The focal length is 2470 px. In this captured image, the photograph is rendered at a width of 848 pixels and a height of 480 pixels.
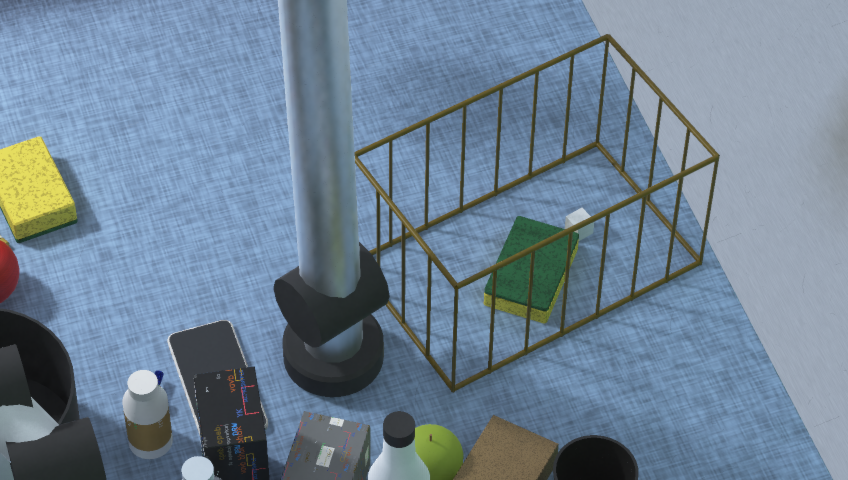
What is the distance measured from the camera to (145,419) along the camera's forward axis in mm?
2491

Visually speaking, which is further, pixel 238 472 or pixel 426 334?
pixel 426 334

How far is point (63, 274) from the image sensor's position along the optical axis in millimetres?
2695

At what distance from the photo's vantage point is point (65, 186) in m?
2.73

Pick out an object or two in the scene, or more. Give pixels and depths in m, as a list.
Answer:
- sponge (519,270): 2.669 m
- bottle (147,416): 2.490 m

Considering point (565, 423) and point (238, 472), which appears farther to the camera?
point (565, 423)

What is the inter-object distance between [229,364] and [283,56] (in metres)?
0.47

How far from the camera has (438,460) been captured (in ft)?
8.15

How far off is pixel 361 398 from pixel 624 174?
0.42 metres

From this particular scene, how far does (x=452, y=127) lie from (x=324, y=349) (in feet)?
1.26

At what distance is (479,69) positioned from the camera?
9.470 ft

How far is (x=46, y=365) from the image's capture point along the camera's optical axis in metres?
2.56

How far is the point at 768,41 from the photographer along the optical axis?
387.1cm

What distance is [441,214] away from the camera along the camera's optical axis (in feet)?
9.03

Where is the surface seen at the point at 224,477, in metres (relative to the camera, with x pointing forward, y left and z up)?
(2.417, 0.195, -0.232)

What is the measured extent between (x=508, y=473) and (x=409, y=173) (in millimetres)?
438

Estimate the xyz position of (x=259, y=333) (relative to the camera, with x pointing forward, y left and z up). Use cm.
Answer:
(264.9, 17.6, -10.0)
